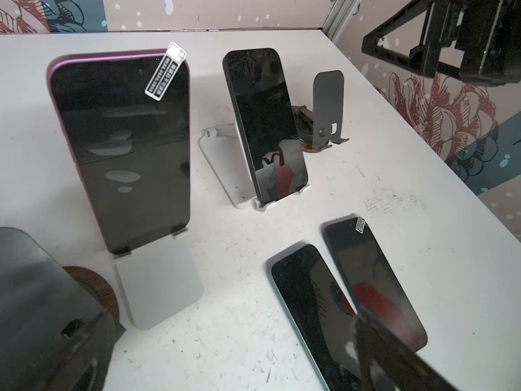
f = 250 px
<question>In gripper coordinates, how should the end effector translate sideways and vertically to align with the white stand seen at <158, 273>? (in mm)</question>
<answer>68 millimeters to the left, then 92 millimeters down</answer>
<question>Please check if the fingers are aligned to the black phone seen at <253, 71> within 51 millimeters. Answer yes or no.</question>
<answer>No</answer>
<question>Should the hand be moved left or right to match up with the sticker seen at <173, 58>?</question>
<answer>Left</answer>
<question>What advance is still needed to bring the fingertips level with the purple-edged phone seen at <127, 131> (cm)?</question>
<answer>8.1 centimeters</answer>
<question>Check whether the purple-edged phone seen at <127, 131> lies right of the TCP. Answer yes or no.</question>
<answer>No</answer>
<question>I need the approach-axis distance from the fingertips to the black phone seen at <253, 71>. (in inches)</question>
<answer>8.2 inches</answer>
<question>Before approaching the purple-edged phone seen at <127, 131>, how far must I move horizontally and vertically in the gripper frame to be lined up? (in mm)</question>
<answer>60 millimeters to the left, then 46 millimeters up</answer>
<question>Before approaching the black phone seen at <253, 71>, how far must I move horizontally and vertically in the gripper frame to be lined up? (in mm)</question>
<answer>26 millimeters to the right, then 68 millimeters up</answer>
